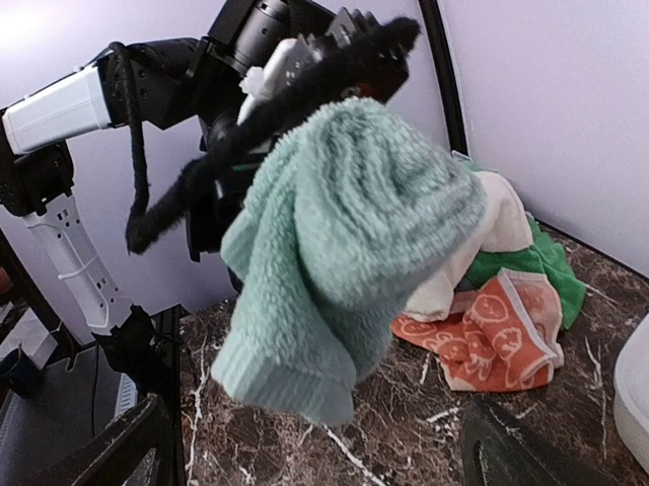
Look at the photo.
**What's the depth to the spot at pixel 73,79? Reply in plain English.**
I'd say 21.0 centimeters.

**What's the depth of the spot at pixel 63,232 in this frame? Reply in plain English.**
34.3 centimeters, roughly.

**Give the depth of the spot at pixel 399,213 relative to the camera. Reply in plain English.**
I'd estimate 7.7 centimeters.

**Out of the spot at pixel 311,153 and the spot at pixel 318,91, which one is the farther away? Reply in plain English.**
Probably the spot at pixel 318,91.

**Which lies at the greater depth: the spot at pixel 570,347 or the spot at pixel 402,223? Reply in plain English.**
the spot at pixel 570,347

